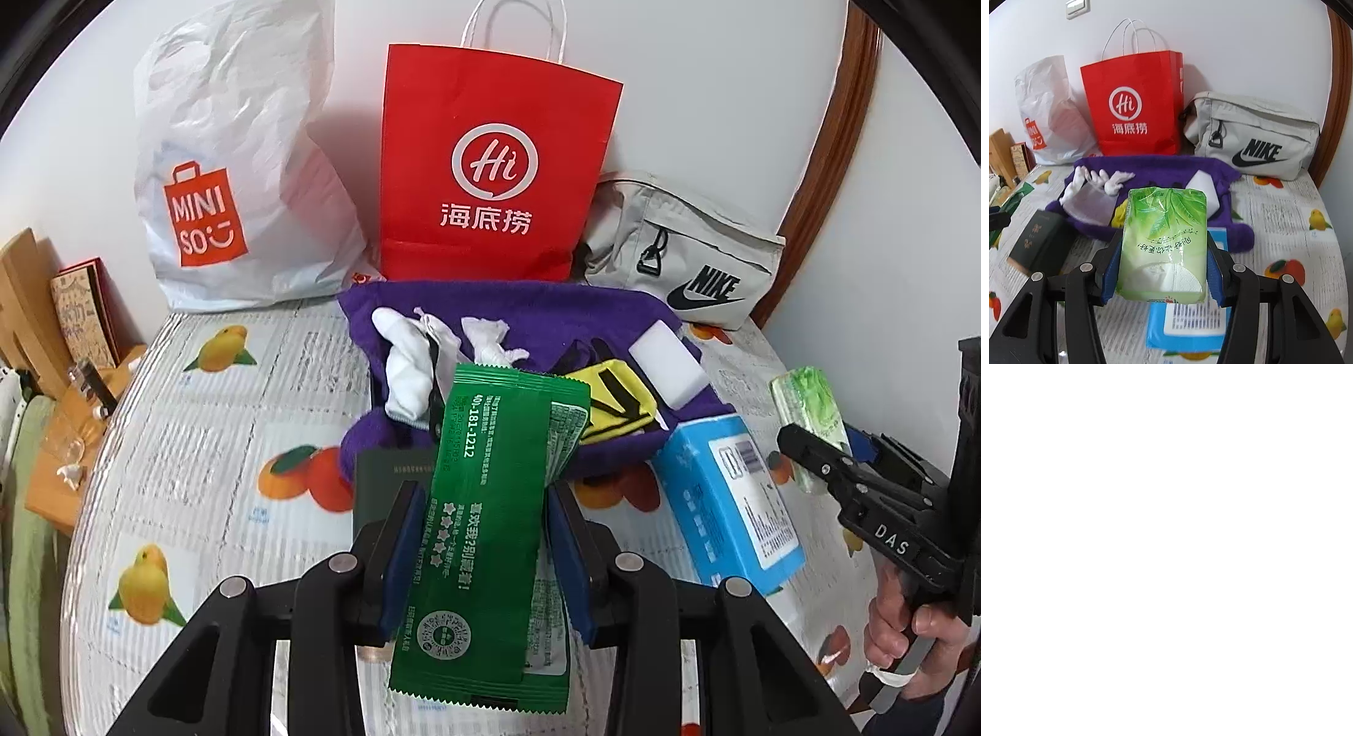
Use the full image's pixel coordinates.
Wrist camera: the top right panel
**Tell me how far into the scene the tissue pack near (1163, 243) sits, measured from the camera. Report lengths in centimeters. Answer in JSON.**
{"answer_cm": 9.6}

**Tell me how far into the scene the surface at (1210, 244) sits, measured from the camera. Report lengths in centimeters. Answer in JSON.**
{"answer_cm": 9.7}

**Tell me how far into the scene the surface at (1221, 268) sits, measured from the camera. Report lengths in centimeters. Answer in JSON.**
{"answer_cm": 7.5}

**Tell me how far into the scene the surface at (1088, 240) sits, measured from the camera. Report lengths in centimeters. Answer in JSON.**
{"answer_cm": 26.8}

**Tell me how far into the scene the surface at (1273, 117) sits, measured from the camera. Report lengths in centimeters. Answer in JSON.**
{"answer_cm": 32.1}

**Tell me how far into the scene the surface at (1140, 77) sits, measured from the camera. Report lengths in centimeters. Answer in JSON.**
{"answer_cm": 31.6}

